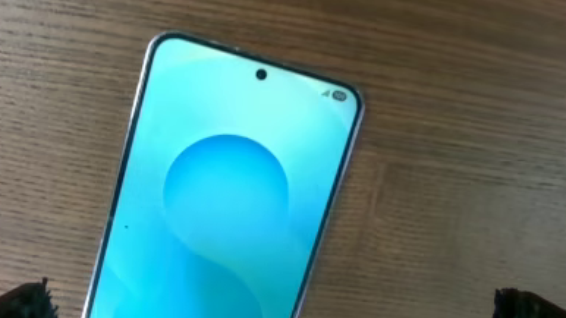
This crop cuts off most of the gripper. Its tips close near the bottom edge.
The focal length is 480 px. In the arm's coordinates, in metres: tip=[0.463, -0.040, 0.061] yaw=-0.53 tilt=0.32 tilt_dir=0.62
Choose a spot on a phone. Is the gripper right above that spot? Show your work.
Phone: at (242, 131)
Going straight down, the gripper lands at: (254, 213)
Error right in the image: about -0.004 m
Error up in the image: about 0.028 m
Image right, in the arm's axes = (cos(yaw), sin(yaw)) = (cos(-0.53), sin(-0.53)) = (0.863, -0.506)
Image up, in the arm's axes = (-sin(yaw), cos(yaw)) = (0.506, 0.863)
Move = error right * image right + error up * image up = -0.004 * (0.863, -0.506) + 0.028 * (0.506, 0.863) = (0.011, 0.026) m
New position = tip + move = (0.463, -0.040) + (0.011, 0.026) = (0.474, -0.014) m
Length of the move = sqrt(0.011^2 + 0.026^2) = 0.028 m
Lined up (within 0.02 m)? 0.028 >= 0.02, so no
